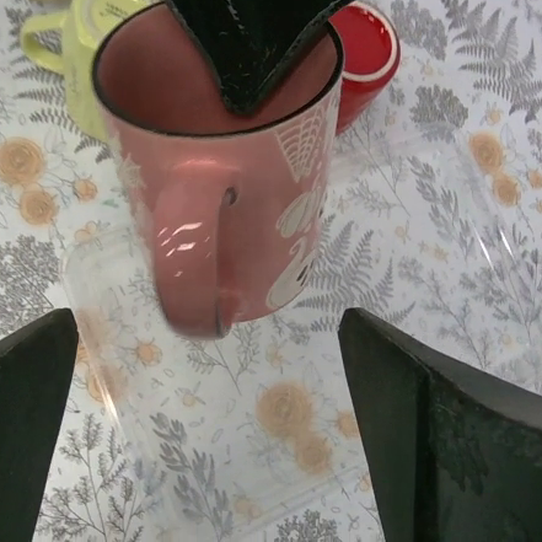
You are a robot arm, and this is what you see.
Query: how far is the hand from the red mug at x=359, y=20 at the finger tips
Report lengths in cm.
Result: 35
